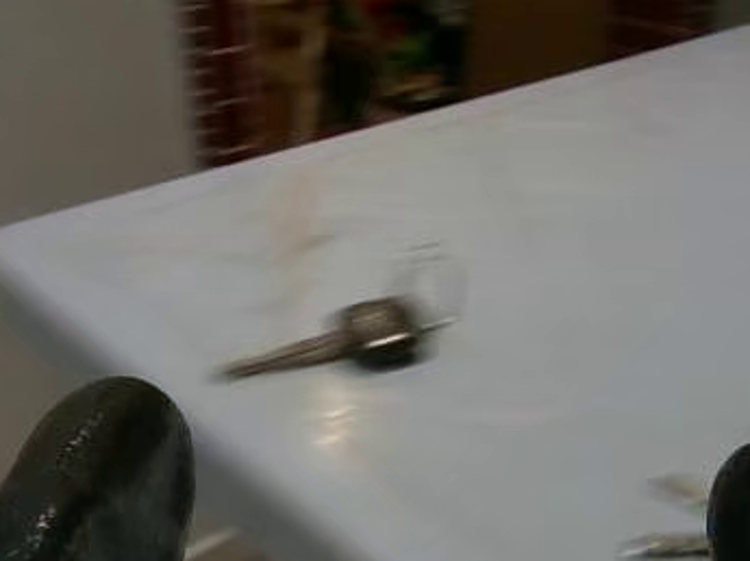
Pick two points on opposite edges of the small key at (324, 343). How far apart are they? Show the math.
Real span: about 7.3 cm
Opposite edges: (231, 361), (423, 326)
Span in pixels = sqrt((423 - 231)^2 + (361 - 326)^2) = 195 px
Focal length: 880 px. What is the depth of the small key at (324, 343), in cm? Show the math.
Distance = focal length * real span / span in pixels = 880 * 7.3 / 195 = 32.9 cm
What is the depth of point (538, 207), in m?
0.458
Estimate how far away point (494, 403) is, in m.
0.308
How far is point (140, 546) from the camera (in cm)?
8.6
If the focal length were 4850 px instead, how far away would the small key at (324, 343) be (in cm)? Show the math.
Distance = focal length * real span / span in pixels = 4850 * 7.3 / 195 = 181.6 cm
